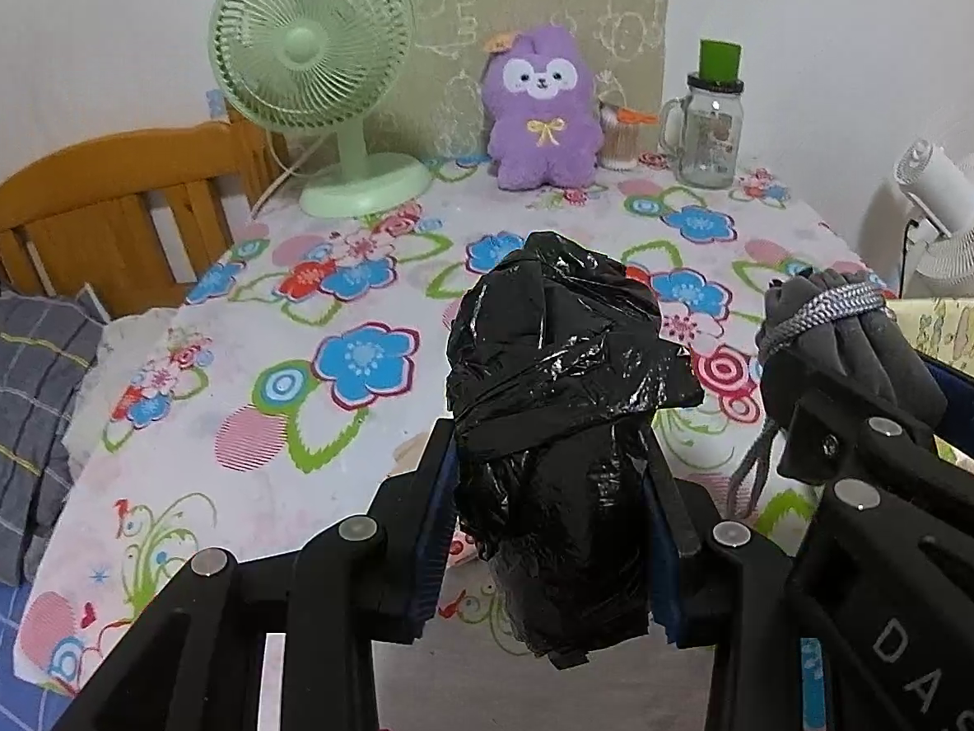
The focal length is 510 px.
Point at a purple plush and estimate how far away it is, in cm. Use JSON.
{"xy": [536, 91], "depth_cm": 56.0}
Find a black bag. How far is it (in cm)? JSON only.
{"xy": [564, 369], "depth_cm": 9.9}
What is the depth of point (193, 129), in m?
0.591
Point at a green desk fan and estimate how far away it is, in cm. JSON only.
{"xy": [312, 23], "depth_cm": 38.0}
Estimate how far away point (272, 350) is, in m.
0.357
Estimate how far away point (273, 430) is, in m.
0.295
